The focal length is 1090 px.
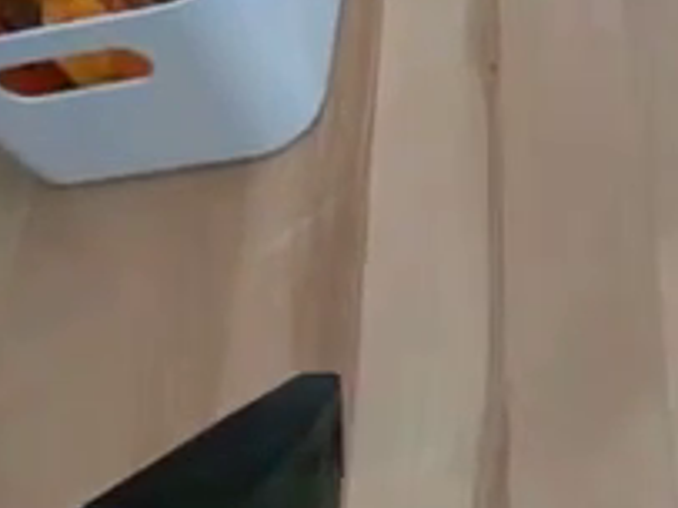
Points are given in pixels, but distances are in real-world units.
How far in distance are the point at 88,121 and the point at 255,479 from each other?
1.092ft

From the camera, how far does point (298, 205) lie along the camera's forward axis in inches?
15.15

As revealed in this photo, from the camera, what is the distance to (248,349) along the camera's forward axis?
1.175 feet

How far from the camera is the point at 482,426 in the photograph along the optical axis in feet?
1.018

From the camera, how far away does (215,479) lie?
81 millimetres

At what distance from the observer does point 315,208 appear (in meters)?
0.381

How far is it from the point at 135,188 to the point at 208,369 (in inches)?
3.68

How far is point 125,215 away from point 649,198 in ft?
0.635

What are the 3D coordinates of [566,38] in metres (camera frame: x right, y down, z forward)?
(0.082, -0.078, 0.383)

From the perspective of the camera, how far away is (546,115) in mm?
366

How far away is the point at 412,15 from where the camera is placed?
1.377 ft

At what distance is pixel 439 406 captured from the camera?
1.050 ft

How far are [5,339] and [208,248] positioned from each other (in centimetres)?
7.8

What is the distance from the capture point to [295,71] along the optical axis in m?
0.387

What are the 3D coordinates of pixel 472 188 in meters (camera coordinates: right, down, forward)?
(0.046, -0.022, 0.361)

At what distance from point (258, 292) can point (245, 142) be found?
0.201 feet

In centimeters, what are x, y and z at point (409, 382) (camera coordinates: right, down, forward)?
(2.2, 3.9, 32.8)
